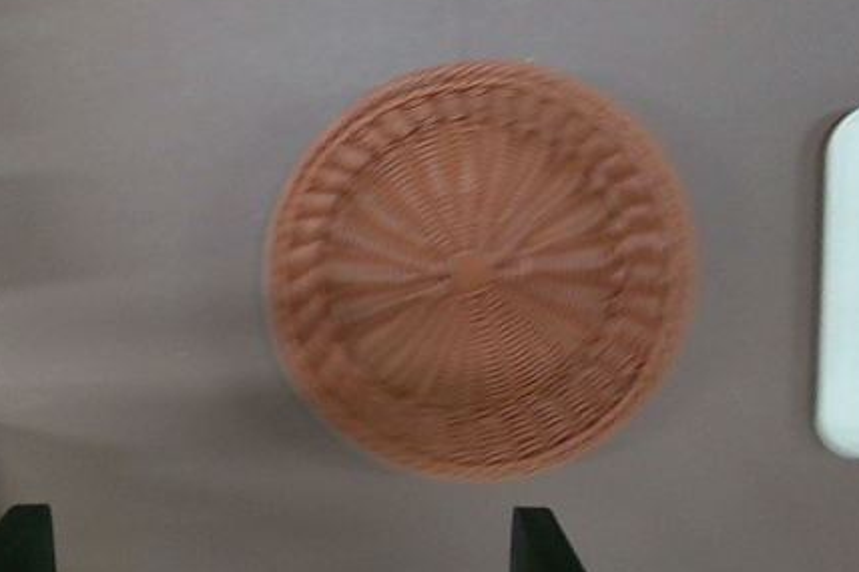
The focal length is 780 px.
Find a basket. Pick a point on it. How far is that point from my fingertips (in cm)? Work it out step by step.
Where the fingertips would meet: at (288, 518), depth ≈ 16.3 cm
Basket: at (482, 257), depth ≈ 57.4 cm
Forward = object depth - fingertip depth = 57.4 - 16.3 = 41.1 cm
Right of the fingertips ≈ 11.2 cm
Down from the fingertips ≈ -6.1 cm
Straight-line distance = sqrt(forward^2 + right^2 + down^2) = sqrt(41.1^2 + 11.2^2 + (-6.1)^2) = 43.0 cm
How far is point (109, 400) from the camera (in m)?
0.616
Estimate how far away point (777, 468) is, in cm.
60.7
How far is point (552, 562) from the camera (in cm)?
12.3
